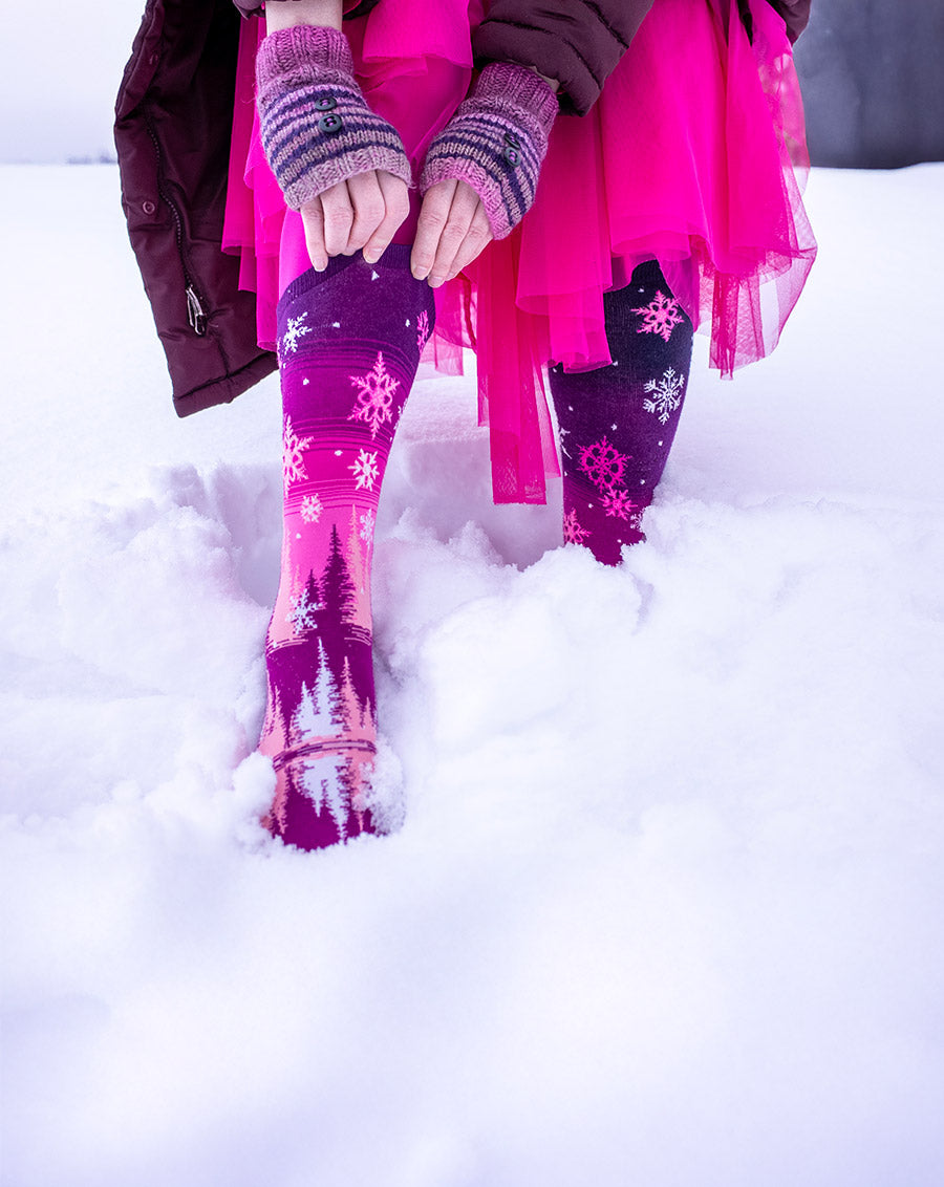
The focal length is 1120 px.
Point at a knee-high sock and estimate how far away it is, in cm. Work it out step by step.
Position in the image: (335, 531)
Endpoints: (306, 844), (359, 255)
Apparent size = √((359 - 306)² + (844 - 255)²) = 591 px
Physical size ≈ 42.8 cm
Distance from the camera = focal length × physical size / apparent size = 1120 × 42.8 / 591 = 81.1 cm
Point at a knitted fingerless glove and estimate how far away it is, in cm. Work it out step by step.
Position in the image: (317, 115)
Endpoints: (279, 29), (348, 177)
Apparent size = √((348 - 279)² + (177 - 29)²) = 163 px
Physical size ≈ 11.0 cm
Distance from the camera = focal length × physical size / apparent size = 1120 × 11.0 / 163 = 75.6 cm
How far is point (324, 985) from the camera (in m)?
0.627
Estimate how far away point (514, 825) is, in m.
0.695
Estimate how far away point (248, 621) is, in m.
0.901
